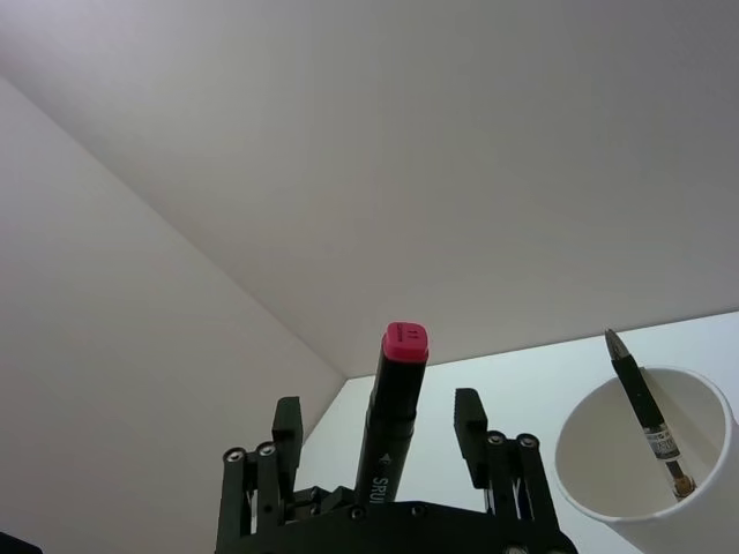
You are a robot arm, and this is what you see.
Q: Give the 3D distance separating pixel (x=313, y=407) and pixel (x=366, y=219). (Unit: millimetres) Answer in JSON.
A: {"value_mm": 490}
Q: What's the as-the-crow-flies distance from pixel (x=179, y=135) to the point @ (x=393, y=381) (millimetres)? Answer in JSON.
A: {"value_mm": 587}
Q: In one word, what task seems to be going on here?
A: Grasping
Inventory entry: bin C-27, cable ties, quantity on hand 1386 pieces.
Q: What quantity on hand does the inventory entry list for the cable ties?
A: The entry lists 1386 pieces on hand.
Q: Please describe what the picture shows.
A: A black marker with a pinkish-red end stands between two black gripper fingers, with a white cup holding a pen to the right and plain pale walls behind.
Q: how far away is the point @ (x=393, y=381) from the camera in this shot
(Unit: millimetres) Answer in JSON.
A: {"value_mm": 135}
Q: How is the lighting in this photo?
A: The lighting is dim and soft, with the walls looking greyish.
